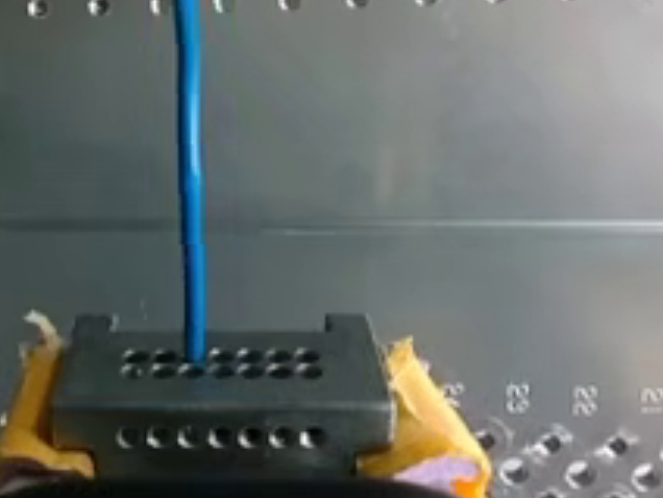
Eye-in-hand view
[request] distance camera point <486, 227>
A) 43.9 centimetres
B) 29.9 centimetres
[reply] B
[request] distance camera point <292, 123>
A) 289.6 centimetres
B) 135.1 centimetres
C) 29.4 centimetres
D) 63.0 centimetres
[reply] C
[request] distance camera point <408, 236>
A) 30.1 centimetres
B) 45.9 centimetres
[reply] A
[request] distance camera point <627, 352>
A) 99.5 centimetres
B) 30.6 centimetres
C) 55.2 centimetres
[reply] B
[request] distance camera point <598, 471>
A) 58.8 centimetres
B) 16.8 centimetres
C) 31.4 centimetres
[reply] C
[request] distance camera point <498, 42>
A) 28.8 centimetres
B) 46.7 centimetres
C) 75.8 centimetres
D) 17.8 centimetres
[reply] A
